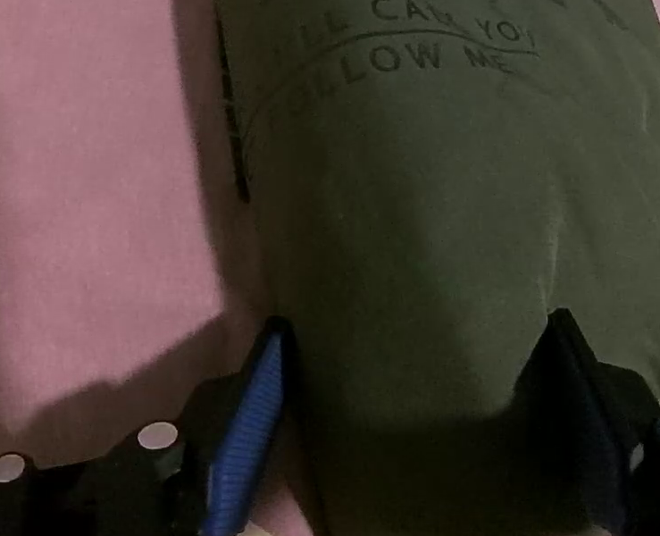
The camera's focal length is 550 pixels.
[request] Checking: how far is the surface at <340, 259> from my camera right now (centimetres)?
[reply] Maybe 10 centimetres.
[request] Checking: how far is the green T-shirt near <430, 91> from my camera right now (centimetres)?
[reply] Maybe 11 centimetres.
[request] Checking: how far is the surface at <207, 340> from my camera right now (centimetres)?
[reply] Maybe 12 centimetres.
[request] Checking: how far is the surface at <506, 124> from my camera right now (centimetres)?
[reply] Maybe 11 centimetres.
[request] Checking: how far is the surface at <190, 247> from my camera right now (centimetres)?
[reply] Maybe 13 centimetres.
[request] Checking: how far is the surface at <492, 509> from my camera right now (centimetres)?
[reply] Maybe 10 centimetres.
